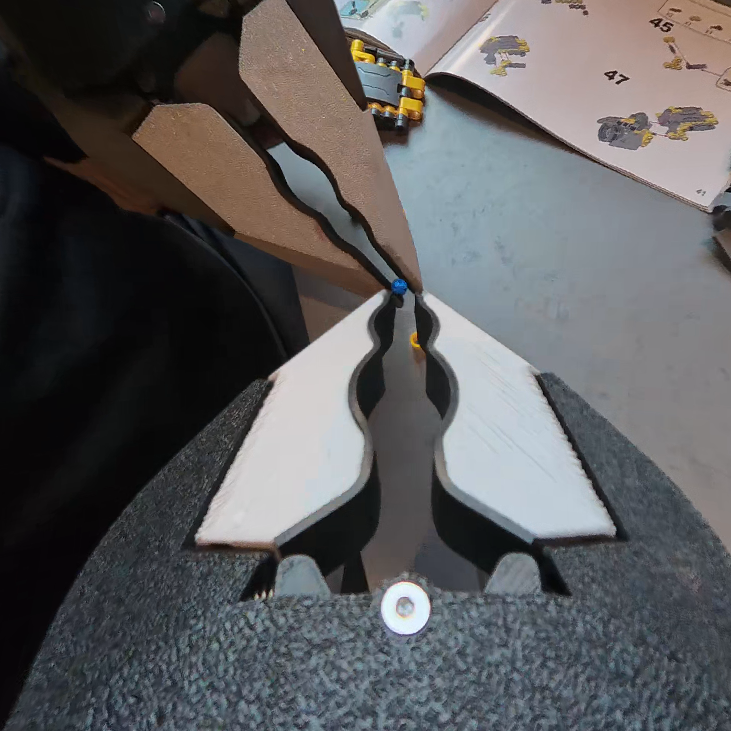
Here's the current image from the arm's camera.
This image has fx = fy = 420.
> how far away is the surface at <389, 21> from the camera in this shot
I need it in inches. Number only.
9.9
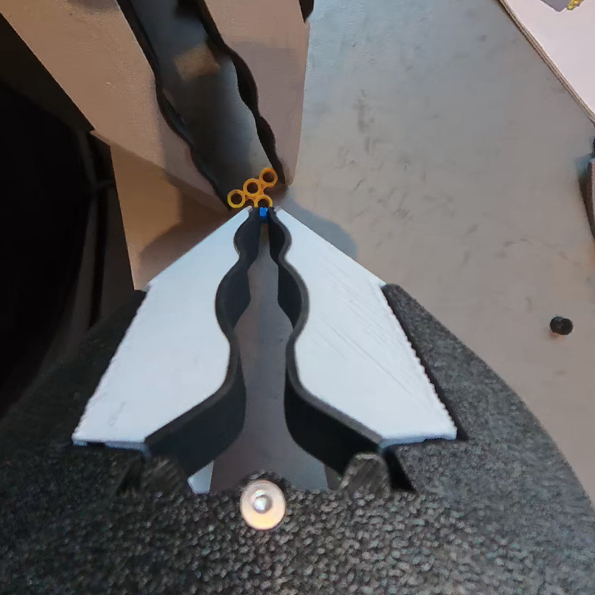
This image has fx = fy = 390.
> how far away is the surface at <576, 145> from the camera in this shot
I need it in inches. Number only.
6.7
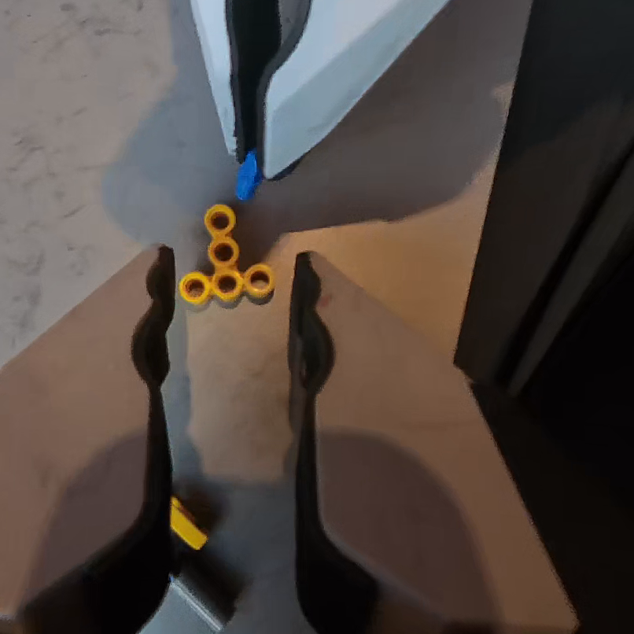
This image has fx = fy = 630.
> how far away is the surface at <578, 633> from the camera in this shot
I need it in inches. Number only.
2.6
